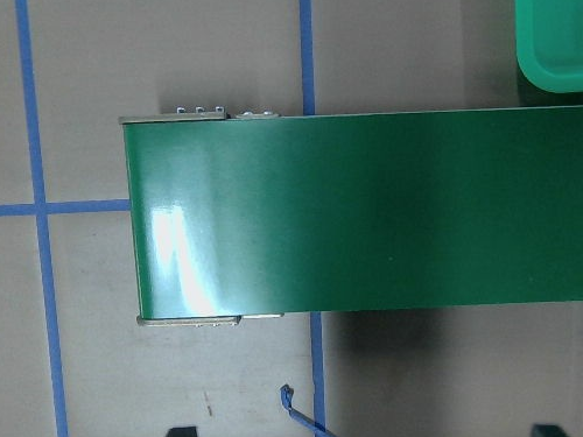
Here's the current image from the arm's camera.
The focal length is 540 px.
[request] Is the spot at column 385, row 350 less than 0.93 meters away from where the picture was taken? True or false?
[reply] true
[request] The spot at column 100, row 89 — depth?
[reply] 0.478 meters
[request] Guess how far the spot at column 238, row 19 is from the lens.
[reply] 0.466 meters
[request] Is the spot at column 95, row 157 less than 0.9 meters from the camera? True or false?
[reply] true
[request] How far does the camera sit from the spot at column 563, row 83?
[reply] 0.426 meters
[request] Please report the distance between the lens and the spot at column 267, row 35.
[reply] 0.466 meters
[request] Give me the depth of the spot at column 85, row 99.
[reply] 0.479 meters
